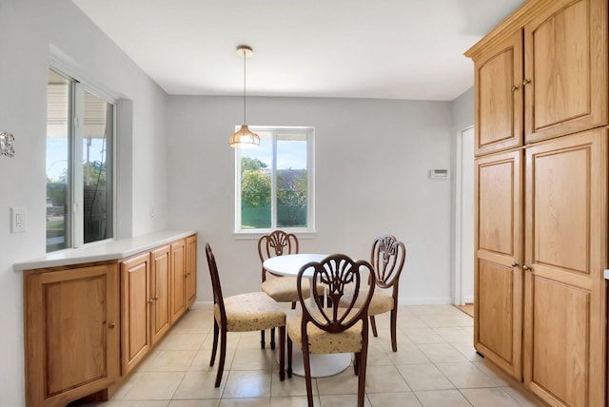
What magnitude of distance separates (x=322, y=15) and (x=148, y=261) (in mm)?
2134

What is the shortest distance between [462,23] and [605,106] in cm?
113

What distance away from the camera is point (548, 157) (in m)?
1.70

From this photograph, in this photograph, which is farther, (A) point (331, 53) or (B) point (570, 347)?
(A) point (331, 53)

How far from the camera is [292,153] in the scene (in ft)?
12.0

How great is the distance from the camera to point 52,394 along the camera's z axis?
5.25 ft

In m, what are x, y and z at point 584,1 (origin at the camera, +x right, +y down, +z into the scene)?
(1.40, -1.01, 1.48)

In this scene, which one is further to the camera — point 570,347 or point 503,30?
point 503,30

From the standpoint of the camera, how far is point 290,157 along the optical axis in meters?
3.67

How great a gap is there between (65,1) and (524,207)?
312 cm

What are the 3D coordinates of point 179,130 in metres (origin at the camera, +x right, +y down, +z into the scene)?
(-1.45, -0.84, 3.45)

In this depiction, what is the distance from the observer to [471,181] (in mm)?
3582

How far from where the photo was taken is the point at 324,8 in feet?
6.36

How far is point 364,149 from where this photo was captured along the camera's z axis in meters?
3.56

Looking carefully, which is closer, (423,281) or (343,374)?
(343,374)

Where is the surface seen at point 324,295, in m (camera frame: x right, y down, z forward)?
(0.17, 0.77, 2.51)

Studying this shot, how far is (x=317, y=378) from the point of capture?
206 cm

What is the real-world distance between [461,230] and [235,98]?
309 cm

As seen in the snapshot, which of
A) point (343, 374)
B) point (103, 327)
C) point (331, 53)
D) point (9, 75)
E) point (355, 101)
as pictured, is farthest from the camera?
point (355, 101)

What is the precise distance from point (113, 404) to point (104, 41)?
2.50 m

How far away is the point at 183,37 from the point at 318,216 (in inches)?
85.8

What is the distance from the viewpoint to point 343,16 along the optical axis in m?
2.03

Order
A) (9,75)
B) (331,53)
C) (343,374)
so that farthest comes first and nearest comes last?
1. (331,53)
2. (343,374)
3. (9,75)
